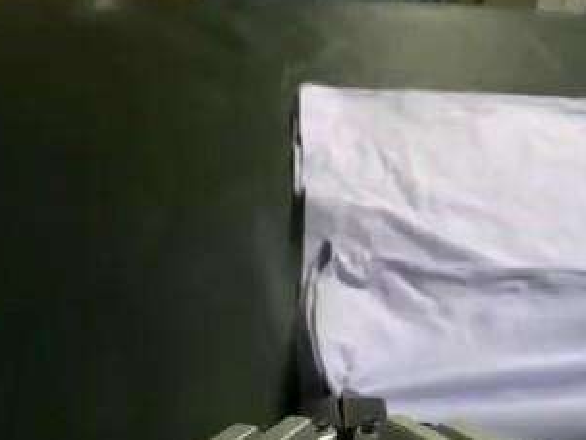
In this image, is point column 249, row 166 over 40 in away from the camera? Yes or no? no
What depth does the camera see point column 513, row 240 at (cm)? approx. 31.8 cm
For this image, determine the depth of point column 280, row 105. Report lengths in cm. approx. 44.7 cm
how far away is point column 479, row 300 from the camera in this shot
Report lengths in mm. approx. 285 mm
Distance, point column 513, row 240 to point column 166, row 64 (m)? approx. 0.306 m
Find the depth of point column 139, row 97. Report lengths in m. approx. 0.449 m
